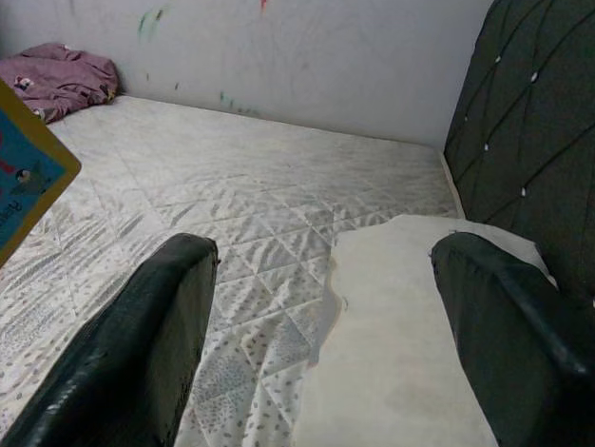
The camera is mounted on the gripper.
Could you check which is nearer to the camera, pixel [114, 114] or pixel [74, 200]? -> pixel [74, 200]
Which is closer: pixel [352, 160], pixel [232, 239]? -> pixel [232, 239]
I need the actual distance from pixel [114, 114] to pixel [352, 160], not the on-screen one. Give it in m. -> 0.830
At what distance from the camera does pixel [365, 145] appear in m? -> 1.287
how far away is pixel [554, 56] from the camera in this shot
Give it in m. -> 0.661
